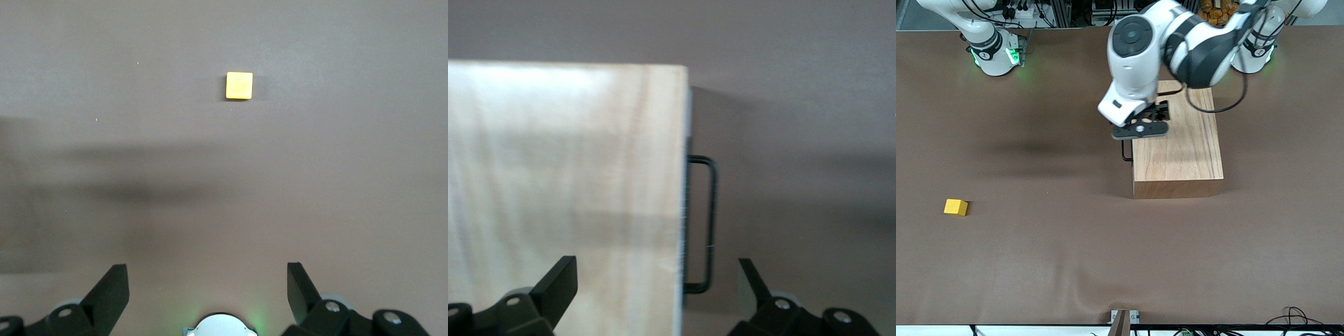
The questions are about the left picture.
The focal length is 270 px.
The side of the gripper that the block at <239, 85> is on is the right.
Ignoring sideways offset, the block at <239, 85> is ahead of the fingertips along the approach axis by 0.397 m.
